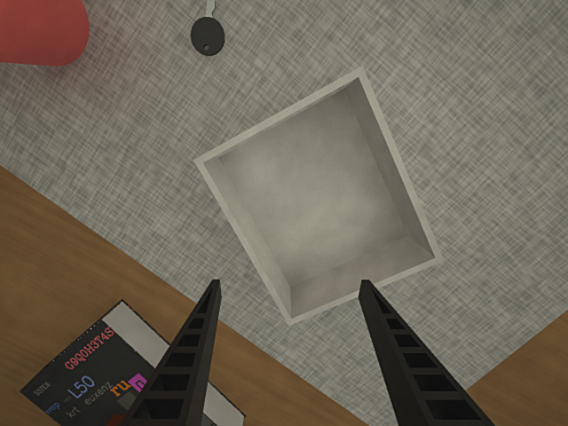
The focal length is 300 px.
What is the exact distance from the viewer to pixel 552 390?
309 mm

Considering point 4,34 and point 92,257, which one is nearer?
point 4,34

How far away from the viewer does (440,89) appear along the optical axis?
0.777ft

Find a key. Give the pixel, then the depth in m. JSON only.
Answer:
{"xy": [208, 33], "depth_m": 0.222}

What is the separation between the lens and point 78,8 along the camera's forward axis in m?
0.208

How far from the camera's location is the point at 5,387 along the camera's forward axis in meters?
0.313

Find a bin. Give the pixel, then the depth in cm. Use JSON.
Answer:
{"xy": [322, 200], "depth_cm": 25.6}

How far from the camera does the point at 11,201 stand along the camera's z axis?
10.21 inches

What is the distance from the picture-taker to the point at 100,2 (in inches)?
8.63

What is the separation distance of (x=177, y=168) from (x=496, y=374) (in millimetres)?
362

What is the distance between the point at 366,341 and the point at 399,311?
45 millimetres

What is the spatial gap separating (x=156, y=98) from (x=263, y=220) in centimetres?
13.4

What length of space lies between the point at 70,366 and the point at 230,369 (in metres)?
0.149

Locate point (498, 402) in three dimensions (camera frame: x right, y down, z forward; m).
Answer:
(0.214, 0.191, 0.313)

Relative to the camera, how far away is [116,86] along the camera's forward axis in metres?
0.234

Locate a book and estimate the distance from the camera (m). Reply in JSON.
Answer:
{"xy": [111, 374], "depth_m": 0.265}

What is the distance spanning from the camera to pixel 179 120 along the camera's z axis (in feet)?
0.792

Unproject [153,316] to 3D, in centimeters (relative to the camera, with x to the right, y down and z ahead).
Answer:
(-13.1, 10.3, 28.9)
